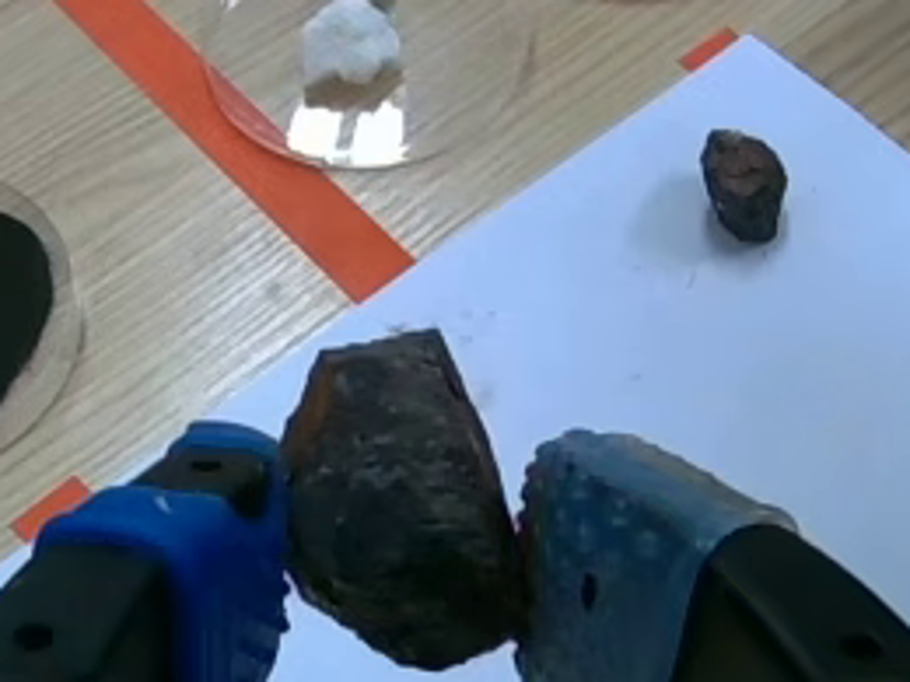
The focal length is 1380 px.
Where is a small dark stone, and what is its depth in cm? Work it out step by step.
Pixel: (404, 540)
Edges: (292, 536), (497, 478)
Span in the image = √((497 - 292)² + (536 - 478)²) = 213 px
Actual span ≈ 2.2 cm
Distance = focal length · actual span / span in the image = 1380 · 2.2 / 213 = 14.3 cm
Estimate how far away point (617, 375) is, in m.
0.333
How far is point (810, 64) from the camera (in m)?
0.370
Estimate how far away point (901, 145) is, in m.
0.356
